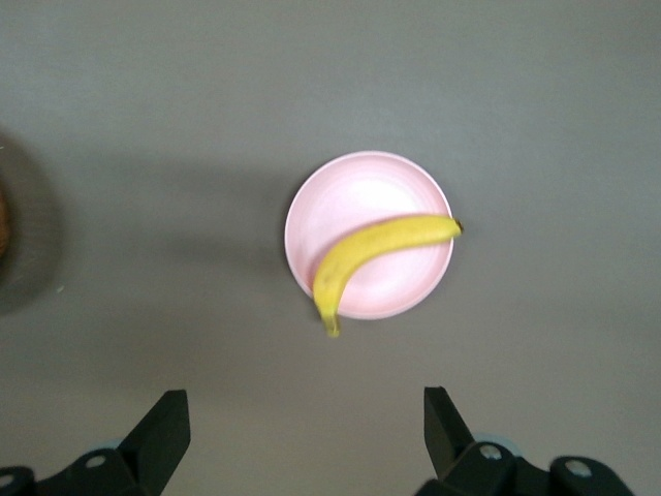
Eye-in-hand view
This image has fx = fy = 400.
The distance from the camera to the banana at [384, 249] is 0.441 m.
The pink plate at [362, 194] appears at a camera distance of 0.465 m.
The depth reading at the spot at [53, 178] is 0.468 m.
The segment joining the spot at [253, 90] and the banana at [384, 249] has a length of 0.230 m.
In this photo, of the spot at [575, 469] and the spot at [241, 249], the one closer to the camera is the spot at [575, 469].
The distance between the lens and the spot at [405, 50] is 0.436 m.
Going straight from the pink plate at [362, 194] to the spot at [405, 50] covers 0.164 m.
